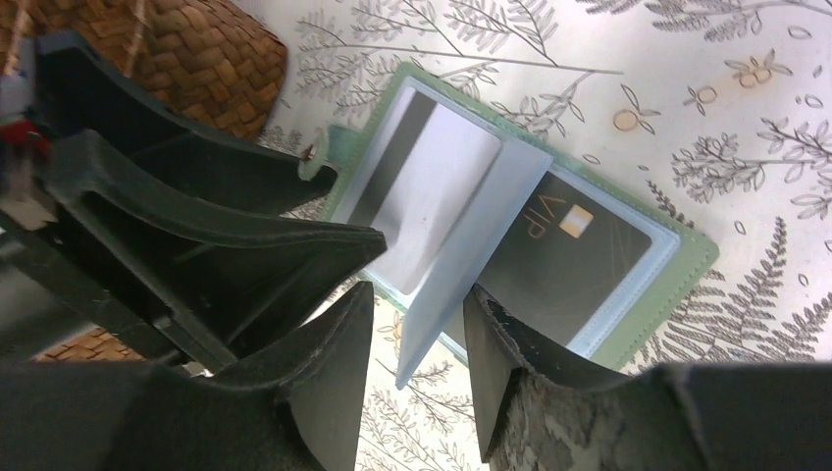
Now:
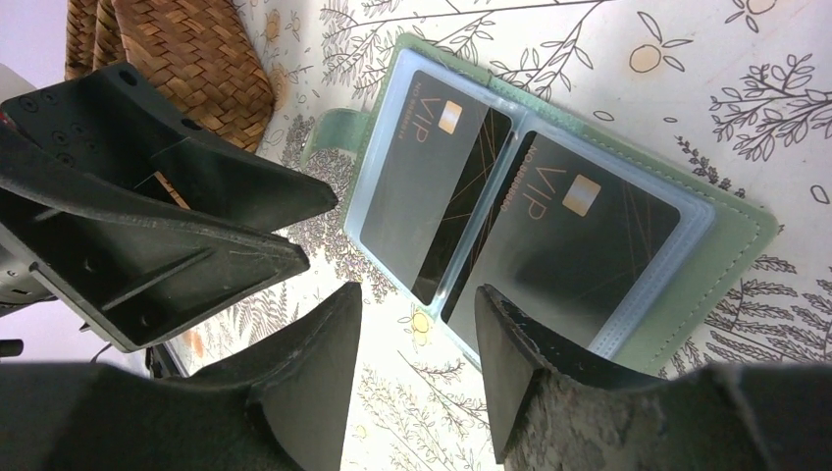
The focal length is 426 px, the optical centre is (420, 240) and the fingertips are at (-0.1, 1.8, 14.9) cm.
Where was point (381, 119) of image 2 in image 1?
[378, 136]
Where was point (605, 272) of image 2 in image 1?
[591, 282]
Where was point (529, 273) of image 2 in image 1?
[522, 280]
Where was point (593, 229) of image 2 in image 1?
[583, 248]
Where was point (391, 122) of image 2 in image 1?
[389, 142]
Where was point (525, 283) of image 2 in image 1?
[518, 288]
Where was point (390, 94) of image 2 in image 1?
[390, 115]
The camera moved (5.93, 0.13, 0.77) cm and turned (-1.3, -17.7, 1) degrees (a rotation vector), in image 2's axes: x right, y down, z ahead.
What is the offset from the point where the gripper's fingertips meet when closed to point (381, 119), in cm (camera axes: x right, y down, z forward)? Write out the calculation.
In image 1: (378, 136)
Lens distortion: small
Corrected for the turn = (378, 136) rotated by (1.3, 17.7, -1) degrees = (509, 123)
Disparity in x = 509 - 381 = 128 px
Pixels from centre = 509 - 420 = 89 px
Depth = (focal length × move right - pixels from centre × move ahead) / disparity = (426 × 5.93 - 89 × 0.77) / 128 = (2526.18 - 68.53) / 128 = 2457.65 / 128 = 19.2 cm
Right of the camera = (x - centre x) × depth / focal length = (381 - 420) × 19.2 / 426 = -1.8 cm
Down from the camera = (y - centre y) × depth / focal length = (119 - 240) × 19.2 / 426 = -5.5 cm
From the fingertips = (right, down, depth) - fingertips = (-1.8, -5.5, 19.2) - (-0.1, 1.8, 14.9) = (-1.7, -7.3, 4.3) cm
Would closing now pinch that exact spot? no
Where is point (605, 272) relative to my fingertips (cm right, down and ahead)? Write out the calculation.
In image 1: (591, 282)
Lens distortion: small
Corrected for the turn = (591, 282) rotated by (1.3, 17.7, -1) degrees = (772, 275)
Disparity in x = 772 - 605 = 167 px
Pixels from centre = 772 - 420 = 352 px
Depth = (focal length × move right - pixels from centre × move ahead) / disparity = (426 × 5.93 - 352 × 0.77) / 167 = (2526.18 - 271.04) / 167 = 2255.14 / 167 = 13.5 cm
Right of the camera = (x - centre x) × depth / focal length = (605 - 420) × 13.5 / 426 = 5.9 cm
Down from the camera = (y - centre y) × depth / focal length = (272 - 240) × 13.5 / 426 = 1.0 cm
From the fingertips = (right, down, depth) - fingertips = (5.9, 1.0, 13.5) - (-0.1, 1.8, 14.9) = (6.0, -0.8, -1.4) cm
Would closing now pinch that exact spot? no
